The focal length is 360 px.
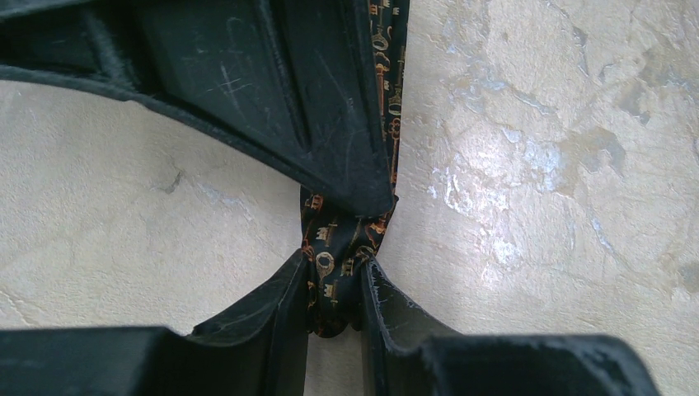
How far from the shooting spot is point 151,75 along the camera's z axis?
90 millimetres

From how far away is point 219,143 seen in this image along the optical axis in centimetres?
16.5

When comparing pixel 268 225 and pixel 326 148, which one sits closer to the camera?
pixel 326 148

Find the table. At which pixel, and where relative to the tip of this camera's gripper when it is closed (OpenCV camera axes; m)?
(536,164), offset (0.091, -0.040, 0.014)

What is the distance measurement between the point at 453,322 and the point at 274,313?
0.094 m

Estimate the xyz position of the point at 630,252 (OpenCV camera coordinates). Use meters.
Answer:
(0.122, 0.023, 0.154)

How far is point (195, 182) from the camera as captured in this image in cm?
16.2

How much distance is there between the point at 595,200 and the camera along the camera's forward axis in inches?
6.25

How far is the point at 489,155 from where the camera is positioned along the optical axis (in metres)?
0.163

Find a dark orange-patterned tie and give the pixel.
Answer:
(330, 235)

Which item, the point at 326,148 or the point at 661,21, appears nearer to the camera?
the point at 326,148

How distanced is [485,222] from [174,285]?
0.139m

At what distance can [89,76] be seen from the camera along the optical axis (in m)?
0.082

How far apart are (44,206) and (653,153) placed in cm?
28.1

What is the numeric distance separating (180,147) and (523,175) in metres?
0.158

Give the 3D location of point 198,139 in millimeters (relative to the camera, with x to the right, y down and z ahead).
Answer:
(-73, -28, 166)

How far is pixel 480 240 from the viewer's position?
15.6 cm

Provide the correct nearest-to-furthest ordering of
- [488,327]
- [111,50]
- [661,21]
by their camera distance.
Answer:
[111,50] → [488,327] → [661,21]

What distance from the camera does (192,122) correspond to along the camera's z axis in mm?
95
